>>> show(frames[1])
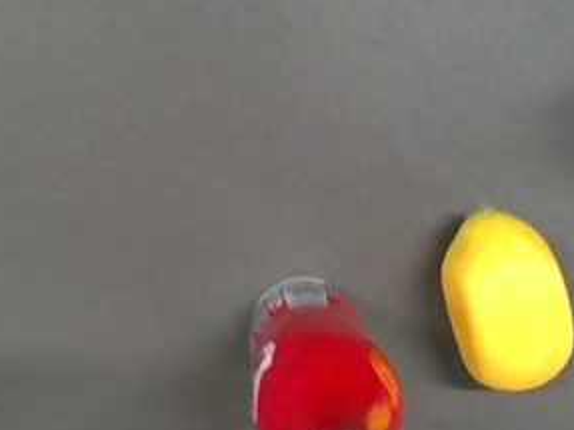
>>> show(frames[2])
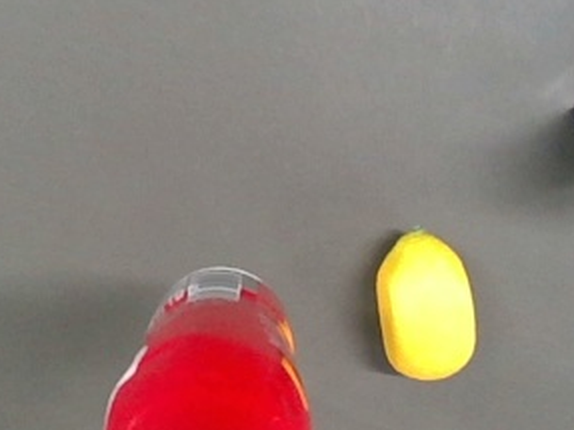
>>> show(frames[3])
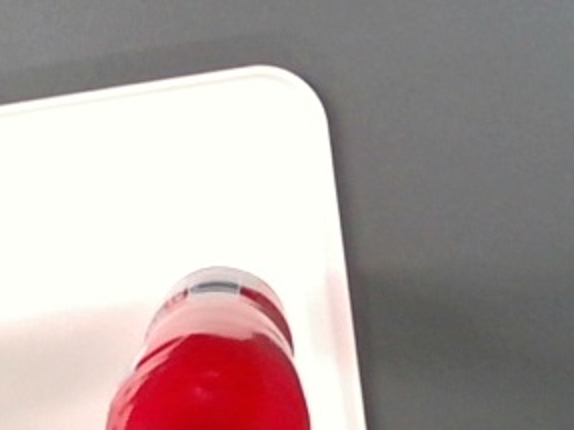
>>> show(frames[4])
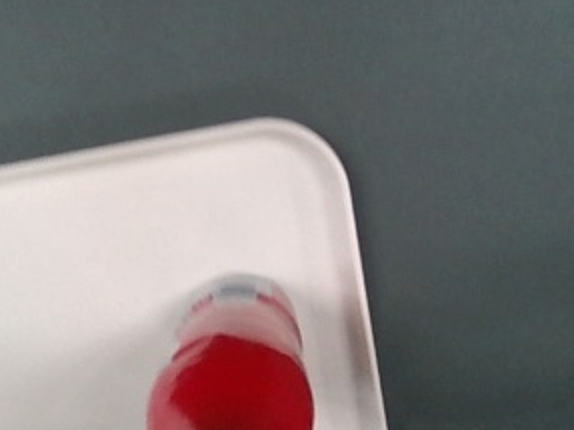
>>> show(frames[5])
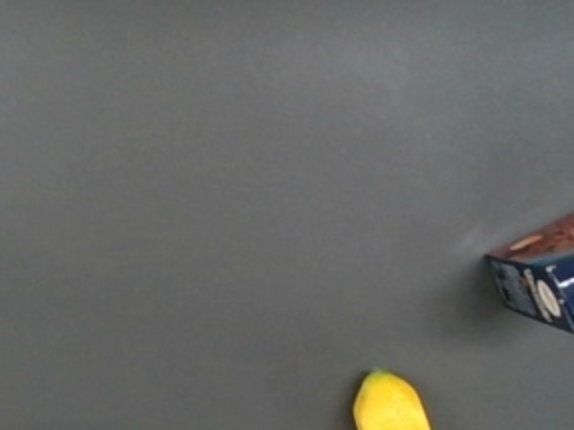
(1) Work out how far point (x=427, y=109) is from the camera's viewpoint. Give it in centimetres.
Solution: 56.1
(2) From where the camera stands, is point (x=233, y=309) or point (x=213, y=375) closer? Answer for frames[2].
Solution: point (x=213, y=375)
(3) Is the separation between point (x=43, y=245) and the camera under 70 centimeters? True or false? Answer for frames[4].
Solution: True
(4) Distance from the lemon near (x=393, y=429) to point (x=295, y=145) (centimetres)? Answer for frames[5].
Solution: 20.8
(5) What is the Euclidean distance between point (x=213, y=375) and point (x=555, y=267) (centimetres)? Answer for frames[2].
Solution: 33.4
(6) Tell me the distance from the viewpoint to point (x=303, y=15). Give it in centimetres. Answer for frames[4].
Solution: 32.5
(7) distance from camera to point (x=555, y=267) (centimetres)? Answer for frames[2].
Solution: 46.3
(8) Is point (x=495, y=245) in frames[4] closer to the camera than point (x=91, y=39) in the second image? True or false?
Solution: True
